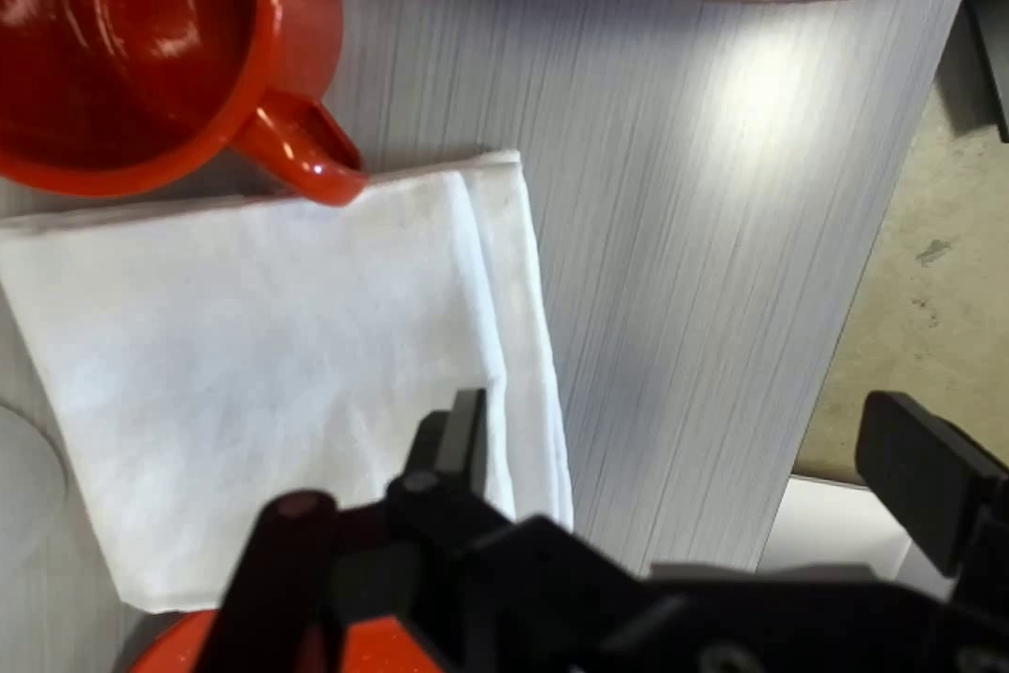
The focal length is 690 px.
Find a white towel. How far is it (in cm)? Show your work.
Location: (255, 330)
Edges: (58, 420), (550, 347)
Apparent span = sqrt((550 - 58)^2 + (420 - 347)^2) = 497 px
Physical span ≈ 16.6 cm
Distance = focal length * physical span / apparent span = 690 * 16.6 / 497 = 23.0 cm
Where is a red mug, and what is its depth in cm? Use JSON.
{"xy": [102, 90], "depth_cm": 20.0}
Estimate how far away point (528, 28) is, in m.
0.213
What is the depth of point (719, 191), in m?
0.228
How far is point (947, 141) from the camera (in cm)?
115.0
